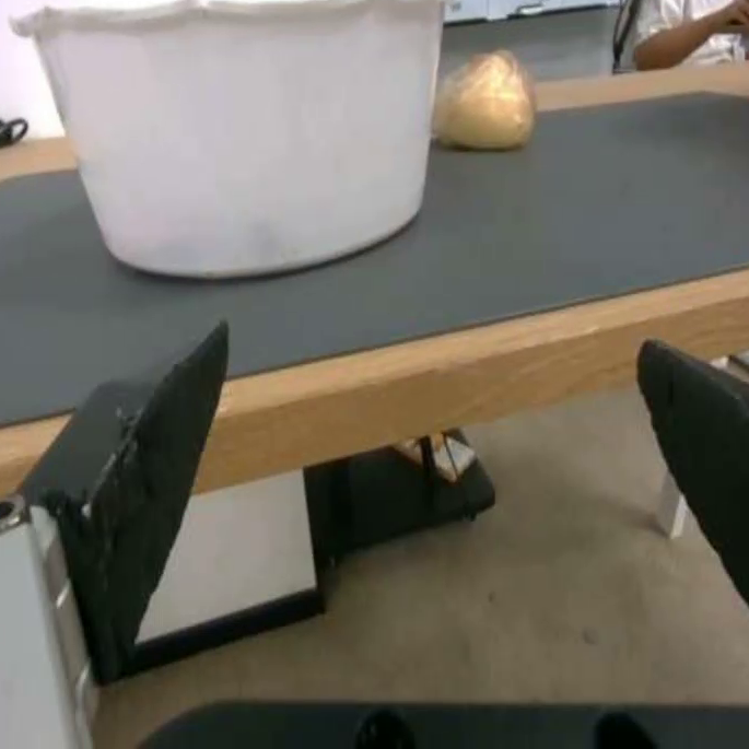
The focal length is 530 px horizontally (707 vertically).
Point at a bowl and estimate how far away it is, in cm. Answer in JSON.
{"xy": [248, 126], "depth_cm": 23.7}
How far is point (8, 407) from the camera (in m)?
0.204
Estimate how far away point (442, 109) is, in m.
0.468
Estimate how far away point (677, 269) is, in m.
0.269
